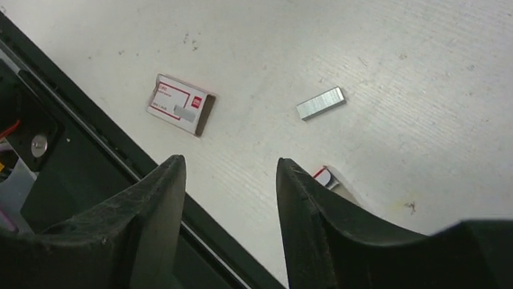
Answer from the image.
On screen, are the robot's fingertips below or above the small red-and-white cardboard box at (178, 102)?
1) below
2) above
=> 1) below
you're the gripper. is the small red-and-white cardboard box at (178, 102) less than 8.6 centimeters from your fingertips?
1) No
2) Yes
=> 1) No
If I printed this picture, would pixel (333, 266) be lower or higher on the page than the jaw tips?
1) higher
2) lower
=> 2) lower
